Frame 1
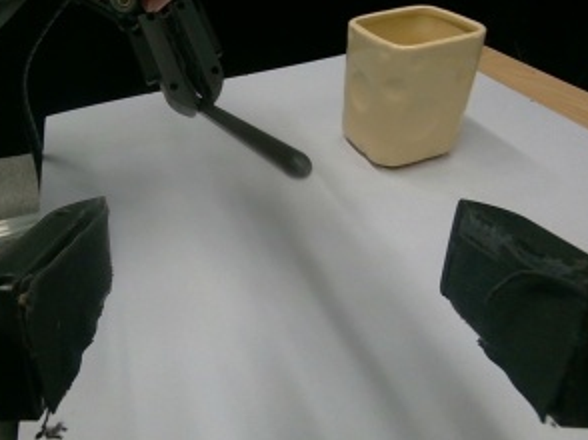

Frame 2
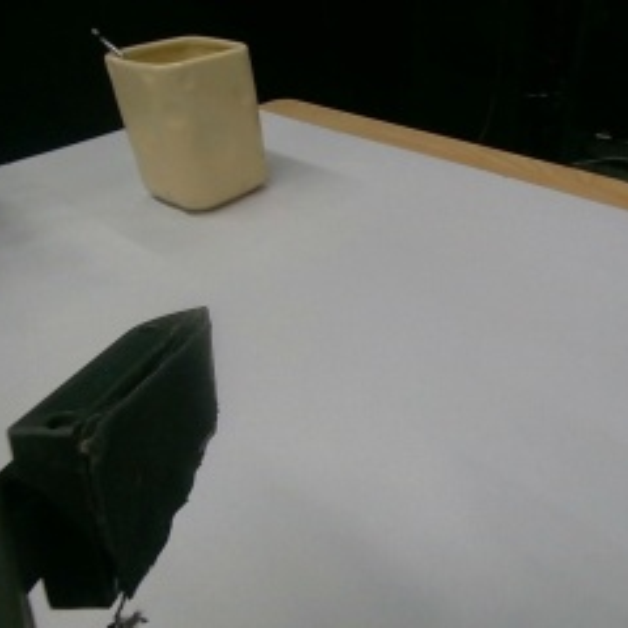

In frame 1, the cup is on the right.
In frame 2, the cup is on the left.
